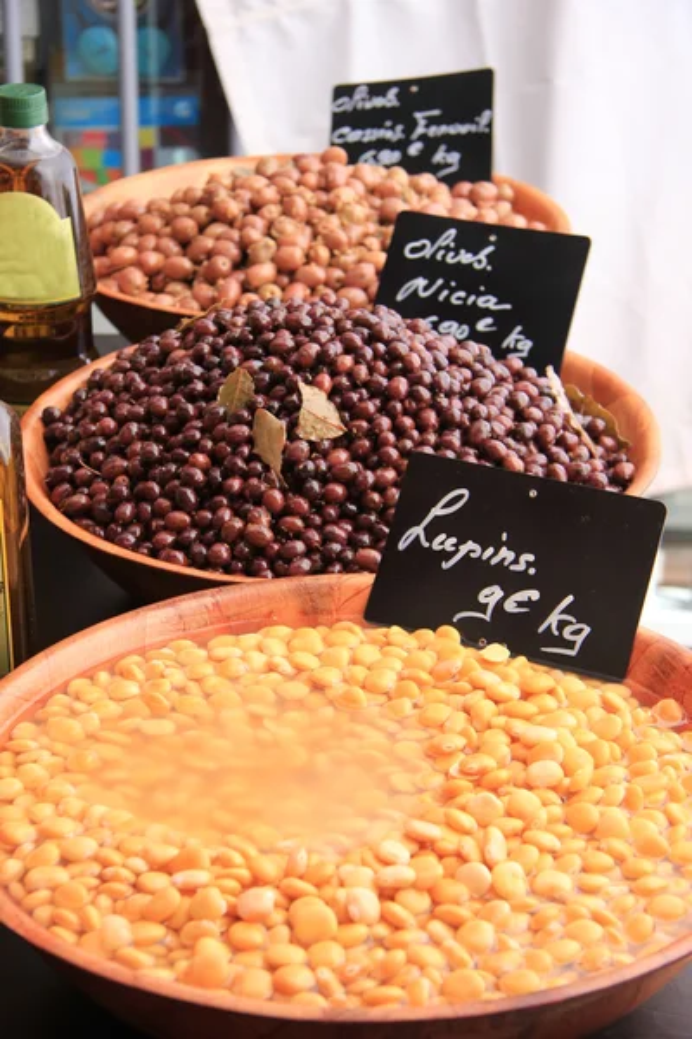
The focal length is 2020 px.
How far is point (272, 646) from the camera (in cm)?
93.1
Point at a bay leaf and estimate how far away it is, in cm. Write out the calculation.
Pixel: (568, 409)
Edge pixels: (547, 367), (594, 456)
Size in the image = √((594 - 547)² + (456 - 367)²) = 101 px
True size ≈ 5.7 cm
Depth = focal length · true size / size in the image = 2020 · 5.7 / 101 = 114.0 cm
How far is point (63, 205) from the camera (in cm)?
118.3
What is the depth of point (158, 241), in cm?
137.7
